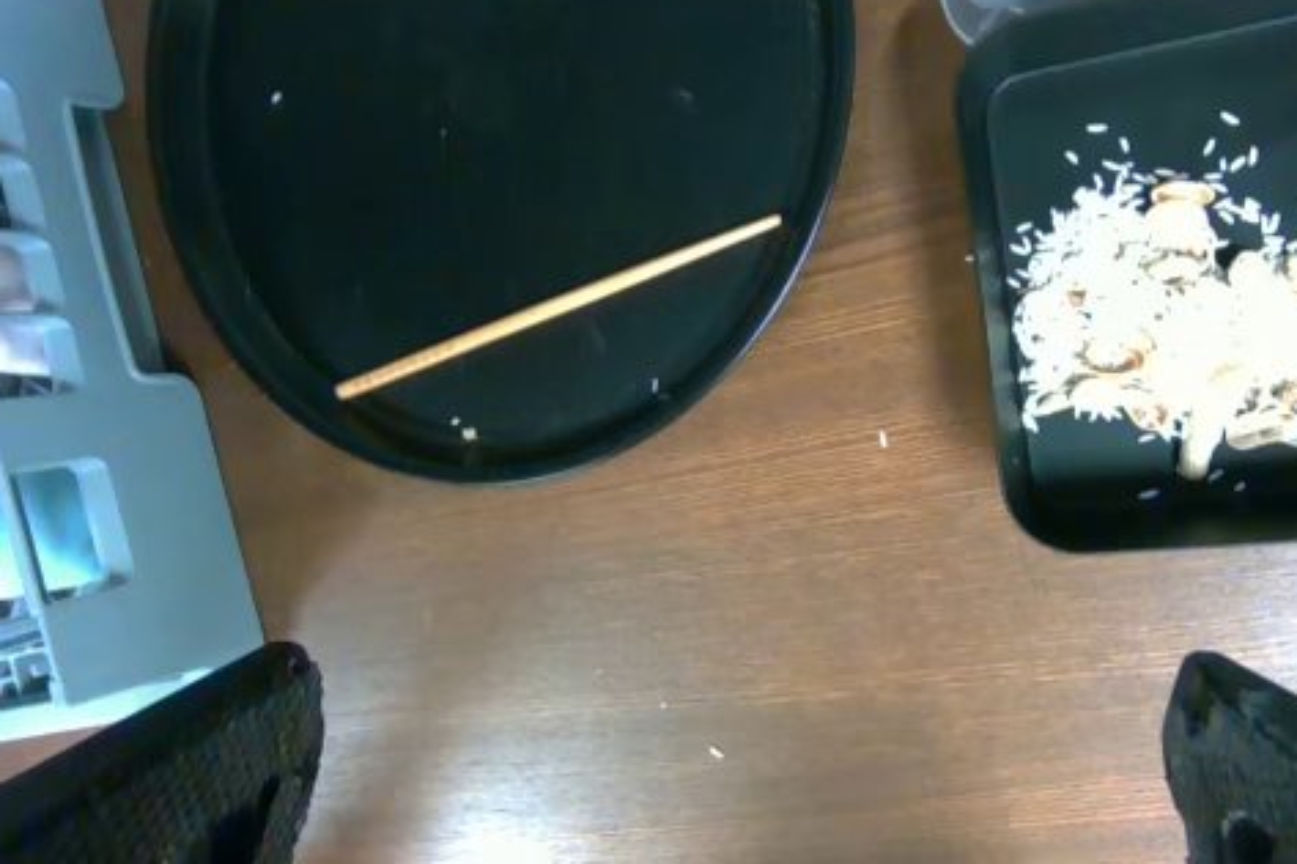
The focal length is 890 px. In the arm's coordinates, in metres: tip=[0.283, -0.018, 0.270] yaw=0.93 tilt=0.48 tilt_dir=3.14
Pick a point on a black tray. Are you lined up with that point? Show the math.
Black tray: at (1259, 45)
Going straight down, the gripper lands at: (946, 423)
Gap right in the image ≈ 0.109 m
Gap up in the image ≈ 0.140 m
Image right, in the arm's axes = (cos(yaw), sin(yaw)) = (cos(0.93), sin(0.93)) = (0.598, 0.802)
Image up, in the arm's axes = (-sin(yaw), cos(yaw)) = (-0.802, 0.598)
Move = gap right × image right + gap up × image up = 0.109 × (0.598, 0.802) + 0.140 × (-0.802, 0.598) = (-0.047, 0.171) m
Goal = tip + move = (0.283, -0.018) + (-0.047, 0.171) = (0.236, 0.153) m
Distance to move = √((-0.047)² + 0.171²) = 0.177 m
Lined up (within 0.02 m)? 0.177 ≥ 0.02, so no
